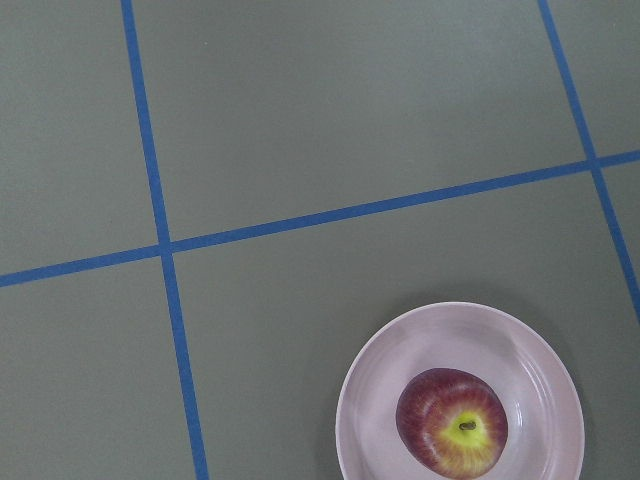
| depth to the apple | 0.32 m |
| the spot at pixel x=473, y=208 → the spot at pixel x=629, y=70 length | 0.21 m |
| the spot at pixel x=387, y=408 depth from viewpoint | 0.38 m |
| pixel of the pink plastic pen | no pink plastic pen visible |
